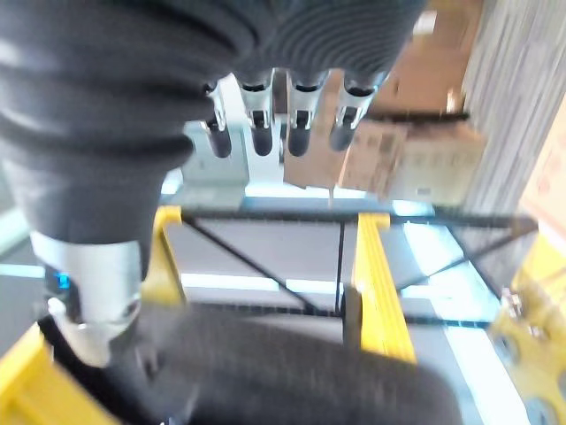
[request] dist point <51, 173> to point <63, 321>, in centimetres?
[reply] 9.1
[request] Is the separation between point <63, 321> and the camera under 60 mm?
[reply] Nope.
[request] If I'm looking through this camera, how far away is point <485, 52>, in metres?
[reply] 1.387
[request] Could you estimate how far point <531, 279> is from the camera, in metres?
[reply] 0.706
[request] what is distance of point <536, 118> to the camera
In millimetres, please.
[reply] 1105
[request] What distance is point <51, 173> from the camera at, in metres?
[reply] 0.095
